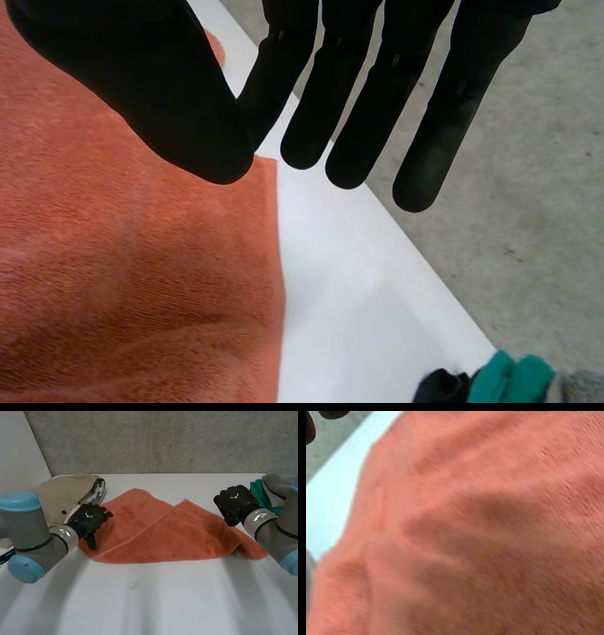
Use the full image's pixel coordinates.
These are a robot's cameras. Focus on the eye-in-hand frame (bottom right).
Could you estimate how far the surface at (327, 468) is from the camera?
565 millimeters

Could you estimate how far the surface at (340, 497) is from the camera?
456 millimeters

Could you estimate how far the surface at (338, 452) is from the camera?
588 millimeters

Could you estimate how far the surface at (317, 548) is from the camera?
402 millimeters

